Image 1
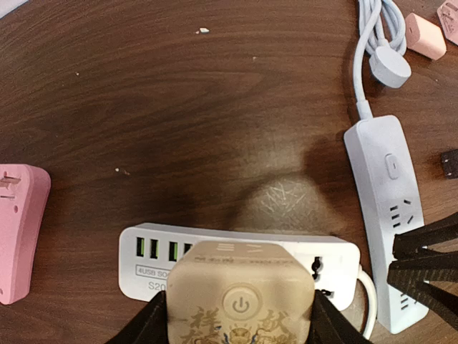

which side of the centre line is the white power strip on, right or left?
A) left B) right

B

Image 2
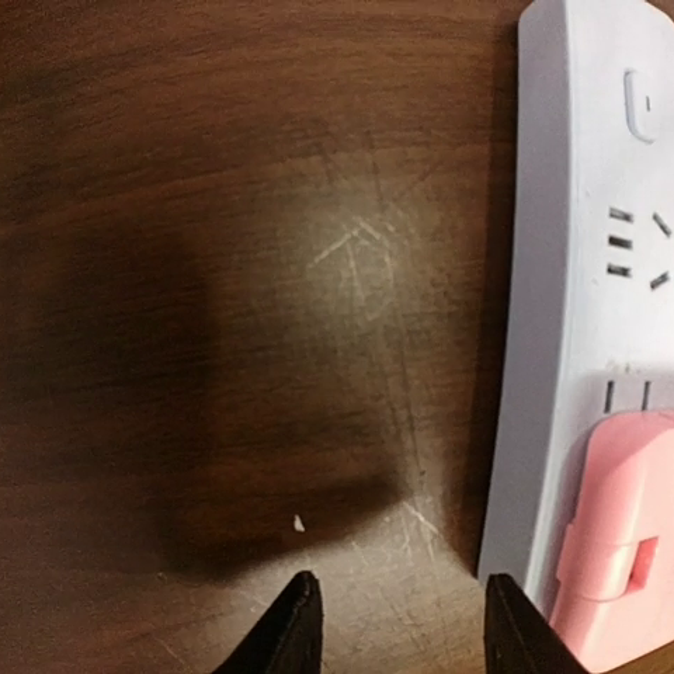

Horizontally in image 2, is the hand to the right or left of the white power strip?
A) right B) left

B

